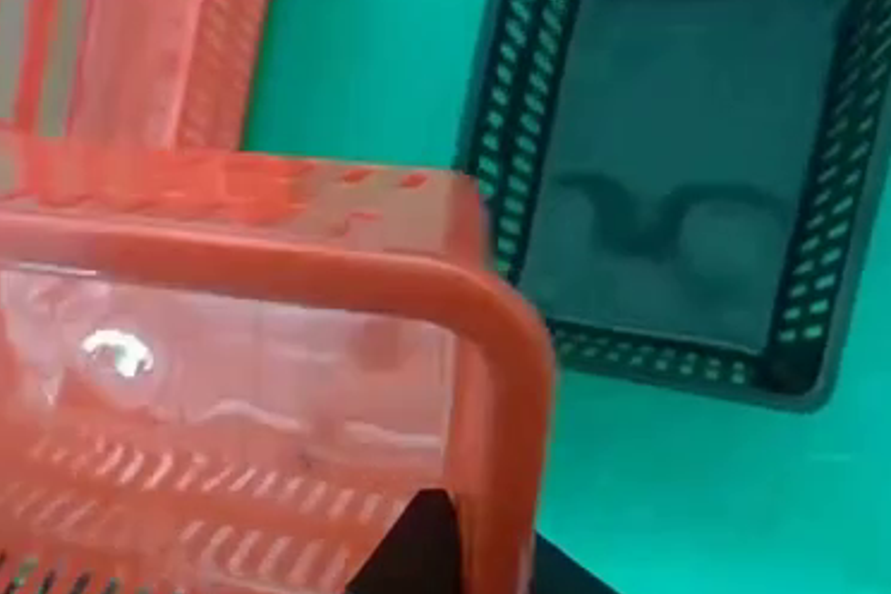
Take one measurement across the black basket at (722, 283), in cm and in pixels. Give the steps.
Real size ≈ 11.5 cm
Opposite edges: (469, 114), (881, 190)
Size in pixels = sqrt((881 - 469)^2 + (190 - 114)^2) = 419 px
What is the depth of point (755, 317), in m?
0.250
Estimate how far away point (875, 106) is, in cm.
20.7
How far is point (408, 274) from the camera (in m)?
0.063
